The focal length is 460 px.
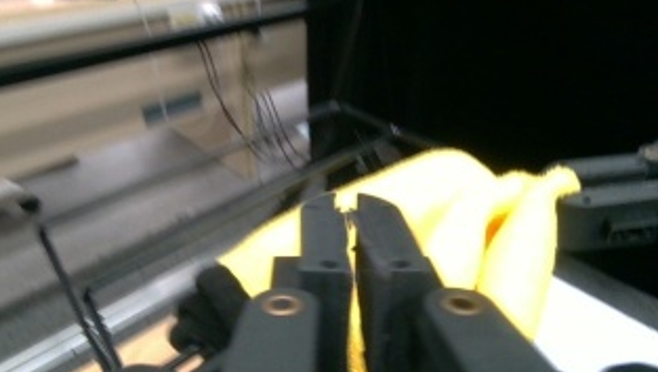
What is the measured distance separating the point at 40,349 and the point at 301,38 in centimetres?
128.0

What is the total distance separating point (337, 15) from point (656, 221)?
4.233 feet

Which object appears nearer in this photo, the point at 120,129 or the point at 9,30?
the point at 9,30

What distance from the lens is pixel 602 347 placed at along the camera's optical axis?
0.480 meters

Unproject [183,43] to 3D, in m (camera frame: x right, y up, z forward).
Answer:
(-0.334, 0.327, 1.040)

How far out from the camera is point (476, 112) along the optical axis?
1453 millimetres

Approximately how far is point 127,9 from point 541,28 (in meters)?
1.074

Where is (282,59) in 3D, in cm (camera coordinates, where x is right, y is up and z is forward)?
(-16.9, 45.1, 165.2)

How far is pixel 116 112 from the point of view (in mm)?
1321

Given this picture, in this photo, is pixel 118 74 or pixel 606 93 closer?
pixel 606 93

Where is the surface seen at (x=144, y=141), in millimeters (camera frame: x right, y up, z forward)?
(-822, 195, 1980)

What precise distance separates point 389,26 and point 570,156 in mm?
635

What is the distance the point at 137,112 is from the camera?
1.367m

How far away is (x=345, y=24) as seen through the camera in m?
1.350

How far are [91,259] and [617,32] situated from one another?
1.549 m

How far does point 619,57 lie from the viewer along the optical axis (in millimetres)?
1121

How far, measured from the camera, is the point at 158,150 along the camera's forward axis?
1938mm

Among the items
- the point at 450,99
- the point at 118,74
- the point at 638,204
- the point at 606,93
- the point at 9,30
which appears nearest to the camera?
the point at 638,204

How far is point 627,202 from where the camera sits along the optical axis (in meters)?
0.167

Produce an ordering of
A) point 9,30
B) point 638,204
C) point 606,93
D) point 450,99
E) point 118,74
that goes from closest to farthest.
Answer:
point 638,204, point 9,30, point 606,93, point 118,74, point 450,99

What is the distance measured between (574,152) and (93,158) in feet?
5.712

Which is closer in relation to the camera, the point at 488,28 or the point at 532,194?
the point at 532,194

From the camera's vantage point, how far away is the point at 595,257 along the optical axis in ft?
4.425
